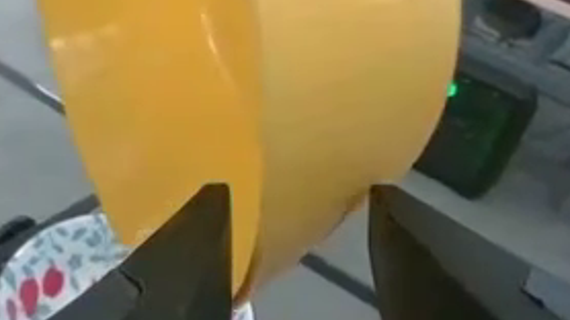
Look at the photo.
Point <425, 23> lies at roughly 10 cm from the camera.
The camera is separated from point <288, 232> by 10 cm.
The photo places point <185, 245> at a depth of 8 cm.
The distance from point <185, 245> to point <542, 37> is 377 cm.
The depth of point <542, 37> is 354 cm.
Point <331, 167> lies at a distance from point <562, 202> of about 319 cm.
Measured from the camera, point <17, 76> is 260 cm away.
